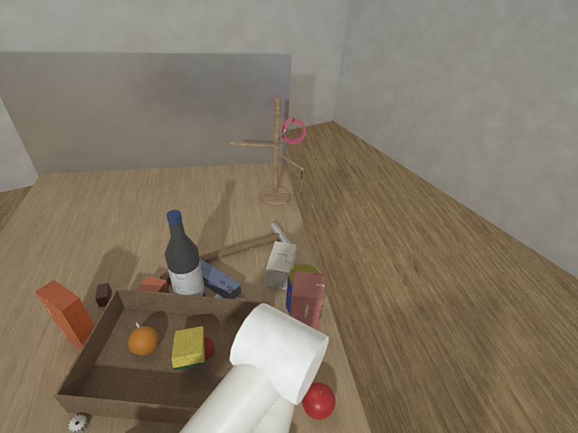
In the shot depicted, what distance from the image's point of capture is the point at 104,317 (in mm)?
805

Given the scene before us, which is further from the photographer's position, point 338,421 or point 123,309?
point 123,309

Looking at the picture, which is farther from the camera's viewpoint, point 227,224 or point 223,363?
point 227,224

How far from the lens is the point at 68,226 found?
1134 mm

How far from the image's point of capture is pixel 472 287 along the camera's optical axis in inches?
84.78

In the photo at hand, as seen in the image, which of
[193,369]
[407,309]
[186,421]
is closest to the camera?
[186,421]

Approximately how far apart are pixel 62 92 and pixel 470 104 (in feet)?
8.311

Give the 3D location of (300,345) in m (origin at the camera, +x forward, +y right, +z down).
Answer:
(0.302, 0.010, 0.113)

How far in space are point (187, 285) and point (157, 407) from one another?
0.267 m

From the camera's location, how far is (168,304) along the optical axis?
876 mm

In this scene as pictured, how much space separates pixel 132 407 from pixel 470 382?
1.629 meters

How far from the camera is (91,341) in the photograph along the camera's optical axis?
2.493ft

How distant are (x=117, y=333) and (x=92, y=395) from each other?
146 mm

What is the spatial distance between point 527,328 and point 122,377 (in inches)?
82.42

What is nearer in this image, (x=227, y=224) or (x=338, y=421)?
(x=338, y=421)

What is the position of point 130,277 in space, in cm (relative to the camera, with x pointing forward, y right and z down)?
(98.3, -45.1, 17.4)

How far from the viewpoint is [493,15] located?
222.9 cm

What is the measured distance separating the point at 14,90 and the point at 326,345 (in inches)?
54.13

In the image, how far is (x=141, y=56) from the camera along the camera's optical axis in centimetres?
116.1

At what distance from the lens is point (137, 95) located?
123.7 centimetres

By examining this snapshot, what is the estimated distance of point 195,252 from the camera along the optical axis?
808 millimetres

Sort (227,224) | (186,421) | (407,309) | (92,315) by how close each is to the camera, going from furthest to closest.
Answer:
(407,309) > (227,224) > (92,315) > (186,421)

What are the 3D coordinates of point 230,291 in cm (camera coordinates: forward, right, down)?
(91.2, -15.3, 19.9)
